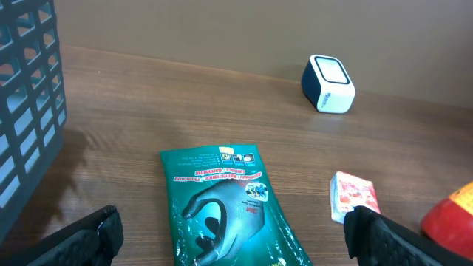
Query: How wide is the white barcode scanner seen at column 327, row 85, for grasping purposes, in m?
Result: 0.116 metres
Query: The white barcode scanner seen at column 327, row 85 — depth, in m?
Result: 0.506 metres
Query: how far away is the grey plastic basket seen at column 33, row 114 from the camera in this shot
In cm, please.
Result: 21.3 centimetres
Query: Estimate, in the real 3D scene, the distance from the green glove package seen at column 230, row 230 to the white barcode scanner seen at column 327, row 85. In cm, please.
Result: 38.4 centimetres
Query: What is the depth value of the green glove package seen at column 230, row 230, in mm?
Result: 244 millimetres
